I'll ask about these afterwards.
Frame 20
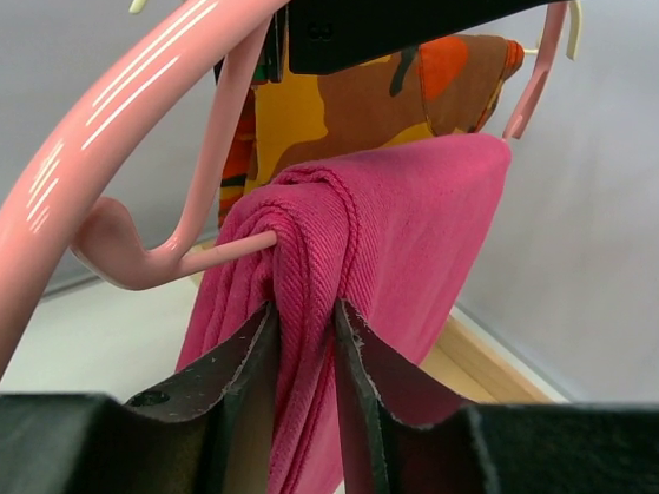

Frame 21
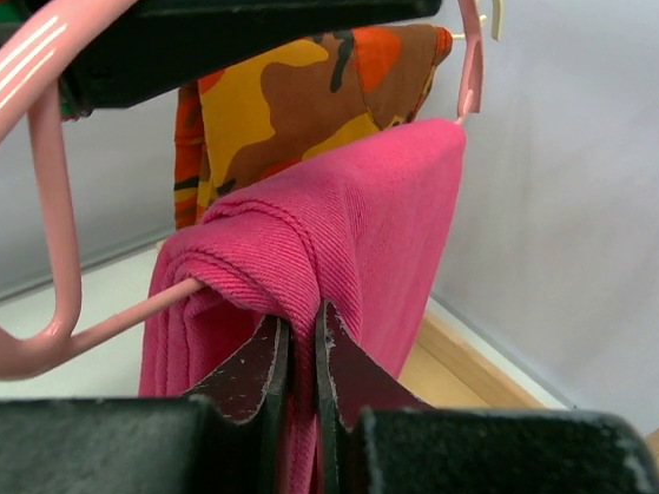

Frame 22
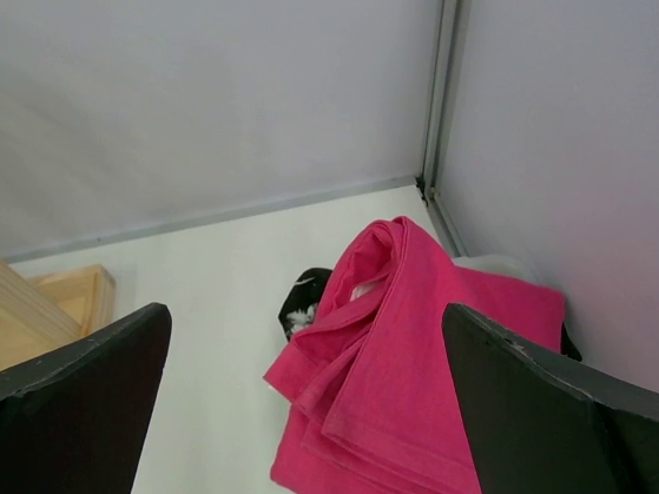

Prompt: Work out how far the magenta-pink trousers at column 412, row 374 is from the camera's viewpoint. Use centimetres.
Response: Looks like 37 centimetres.

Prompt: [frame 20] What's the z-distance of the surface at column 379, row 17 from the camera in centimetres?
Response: The surface at column 379, row 17 sits about 10 centimetres away.

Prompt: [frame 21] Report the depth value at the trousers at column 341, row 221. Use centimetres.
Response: I'd estimate 15 centimetres.

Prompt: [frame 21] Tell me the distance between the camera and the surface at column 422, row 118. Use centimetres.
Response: 67 centimetres or so.

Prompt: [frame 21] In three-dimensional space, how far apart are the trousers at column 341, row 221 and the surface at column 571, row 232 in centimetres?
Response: Looks like 53 centimetres.

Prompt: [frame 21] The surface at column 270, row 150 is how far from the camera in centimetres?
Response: I'd say 40 centimetres.

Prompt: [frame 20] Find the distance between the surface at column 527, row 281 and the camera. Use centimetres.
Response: I'd say 66 centimetres.

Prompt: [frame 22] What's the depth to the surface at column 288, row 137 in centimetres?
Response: I'd estimate 69 centimetres.

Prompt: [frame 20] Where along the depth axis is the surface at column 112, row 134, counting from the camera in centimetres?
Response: Looks like 7 centimetres.

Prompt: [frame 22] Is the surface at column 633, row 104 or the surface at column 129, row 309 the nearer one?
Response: Pretty sure it's the surface at column 633, row 104.

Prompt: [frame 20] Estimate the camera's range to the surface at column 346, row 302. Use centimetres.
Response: It's about 14 centimetres away.

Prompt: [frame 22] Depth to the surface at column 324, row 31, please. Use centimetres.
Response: It's roughly 58 centimetres from the lens.

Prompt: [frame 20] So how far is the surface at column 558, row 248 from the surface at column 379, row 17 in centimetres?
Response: Looks like 59 centimetres.

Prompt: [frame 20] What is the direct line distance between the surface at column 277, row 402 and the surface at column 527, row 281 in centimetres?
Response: I get 60 centimetres.

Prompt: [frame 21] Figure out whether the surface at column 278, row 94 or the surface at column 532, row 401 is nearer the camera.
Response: The surface at column 278, row 94 is nearer.

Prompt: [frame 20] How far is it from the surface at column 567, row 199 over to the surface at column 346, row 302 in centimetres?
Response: Close to 54 centimetres.

